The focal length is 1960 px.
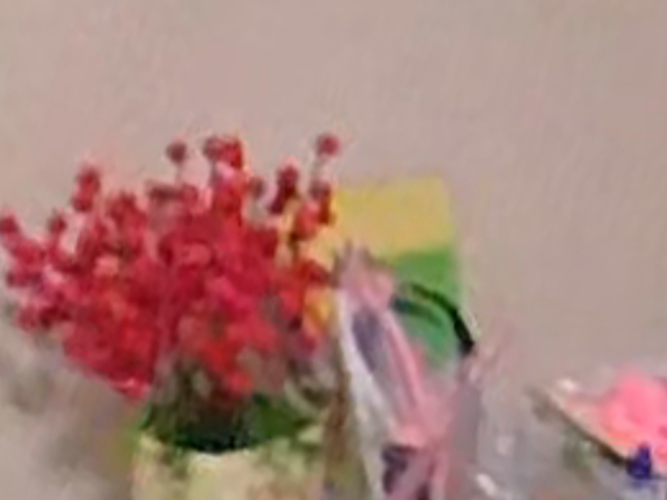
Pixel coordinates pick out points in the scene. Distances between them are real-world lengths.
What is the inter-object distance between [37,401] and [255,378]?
0.133 m

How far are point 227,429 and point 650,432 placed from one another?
0.265m

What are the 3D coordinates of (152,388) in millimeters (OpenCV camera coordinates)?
(-108, 83, 1178)

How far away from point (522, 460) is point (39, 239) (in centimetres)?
32.3

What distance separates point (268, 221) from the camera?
1.176 m

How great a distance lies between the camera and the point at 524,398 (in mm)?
1242

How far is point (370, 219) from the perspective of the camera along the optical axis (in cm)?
121.0

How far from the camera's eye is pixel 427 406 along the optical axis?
1.163 m

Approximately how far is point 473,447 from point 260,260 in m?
0.176

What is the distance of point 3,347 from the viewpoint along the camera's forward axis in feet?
3.851

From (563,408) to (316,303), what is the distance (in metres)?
0.187

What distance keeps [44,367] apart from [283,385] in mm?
144

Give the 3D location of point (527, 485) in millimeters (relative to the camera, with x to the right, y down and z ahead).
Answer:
(118, 144, 1189)

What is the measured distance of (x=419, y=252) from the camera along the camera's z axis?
125.7cm

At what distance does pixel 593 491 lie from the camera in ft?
3.893

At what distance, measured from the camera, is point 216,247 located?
1125 millimetres

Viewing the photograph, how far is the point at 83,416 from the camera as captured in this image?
46.98 inches

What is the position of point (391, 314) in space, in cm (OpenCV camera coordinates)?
(3.6, 3.9, 120.4)

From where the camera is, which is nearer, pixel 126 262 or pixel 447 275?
pixel 126 262
